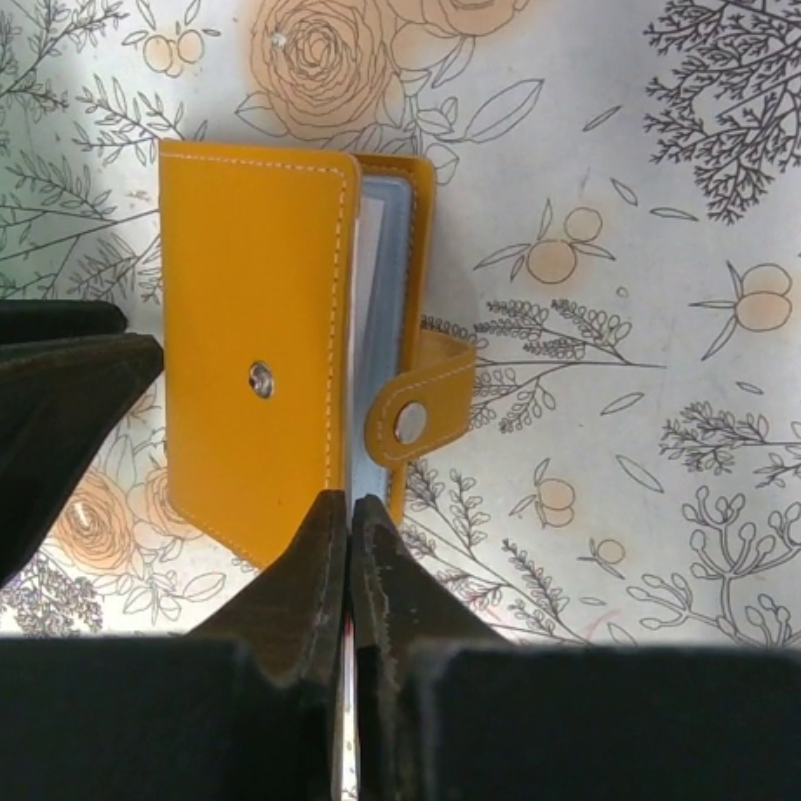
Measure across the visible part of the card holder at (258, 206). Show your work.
True size ≈ 8.2 cm
Edge pixels: (165, 354), (468, 346)
Apparent size = √((468 - 165)² + (354 - 346)²) = 303 px
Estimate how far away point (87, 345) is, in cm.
19.7
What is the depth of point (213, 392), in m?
0.195
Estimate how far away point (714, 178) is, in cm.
16.2
